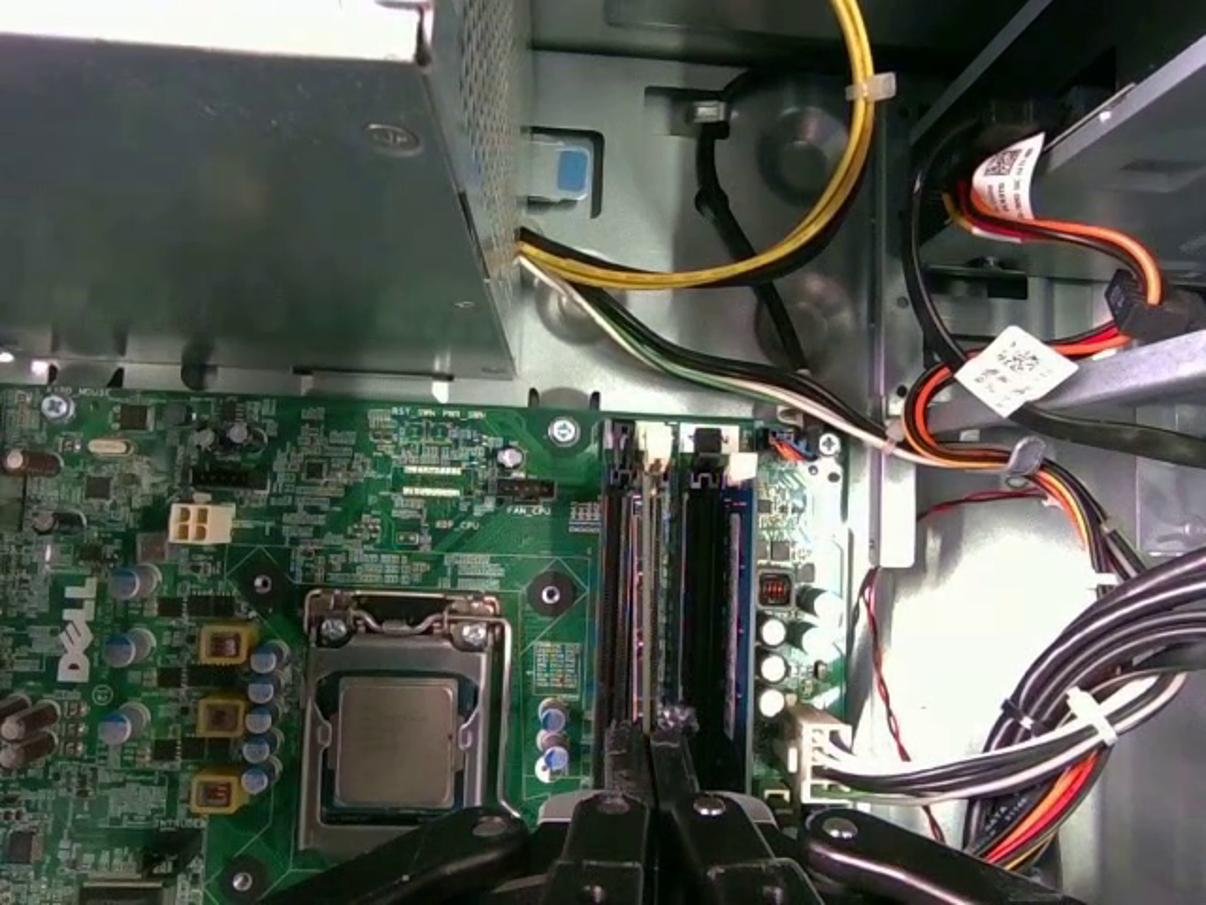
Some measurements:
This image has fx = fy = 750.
**Suppose a robot drags the processor socket a little to the right. Relative to the image, is that away from the centre or toward the centre?**
Toward the centre

**Is the processor socket's pixel x-coordinate less than half the image width?**
Yes

